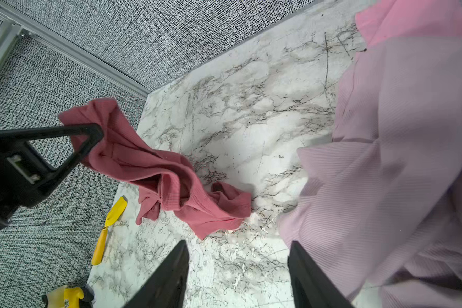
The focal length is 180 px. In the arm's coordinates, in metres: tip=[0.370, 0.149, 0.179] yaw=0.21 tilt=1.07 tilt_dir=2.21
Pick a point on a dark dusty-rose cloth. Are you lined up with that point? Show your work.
Dark dusty-rose cloth: at (121, 157)
Spot straight below the gripper: (320, 246)
Gap right in the image ≈ -0.174 m
Gap up in the image ≈ 0.095 m
Image right, in the arm's axes = (cos(yaw), sin(yaw)) = (cos(0.21), sin(0.21)) = (0.978, 0.208)
Image up, in the arm's axes = (-sin(yaw), cos(yaw)) = (-0.208, 0.978)
Move = gap right × image right + gap up × image up = -0.174 × (0.978, 0.208) + 0.095 × (-0.208, 0.978) = (-0.190, 0.057) m
Goal = tip + move = (0.370, 0.149) + (-0.190, 0.057) = (0.180, 0.206) m
Length of the move = √((-0.190)² + 0.057²) = 0.198 m
Lined up (within 0.02 m)? 0.198 ≥ 0.02, so no
